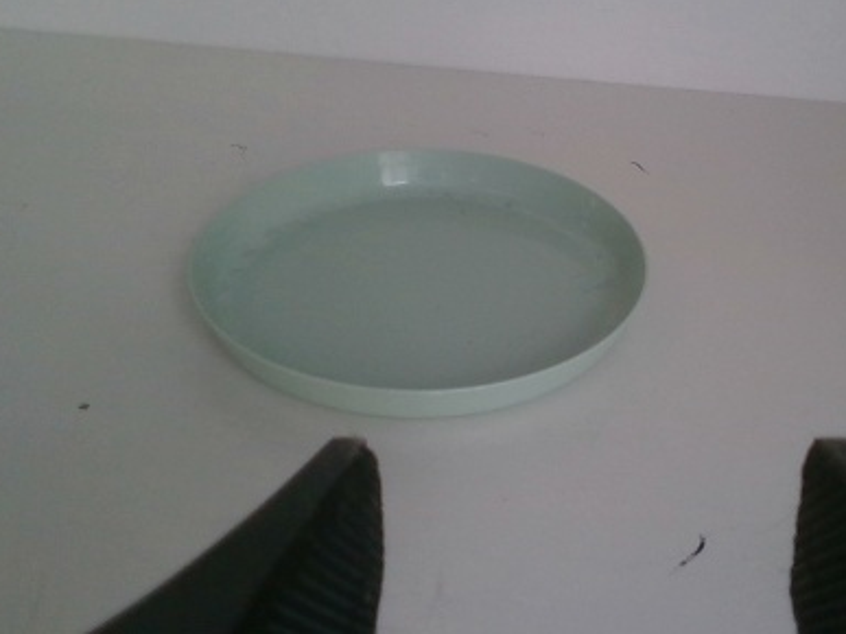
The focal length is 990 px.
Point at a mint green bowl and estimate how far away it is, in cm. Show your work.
Pixel: (420, 276)
Opposite edges: (191, 284), (641, 284)
Span in pixels = 641 − 191 = 450 px
True span ≈ 18.0 cm
Distance from the camera = focal length × true span ÷ span in pixels = 990 × 18.0 ÷ 450 = 39.6 cm
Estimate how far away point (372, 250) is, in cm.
43.7
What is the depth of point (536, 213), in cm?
46.7
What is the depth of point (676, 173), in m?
0.526
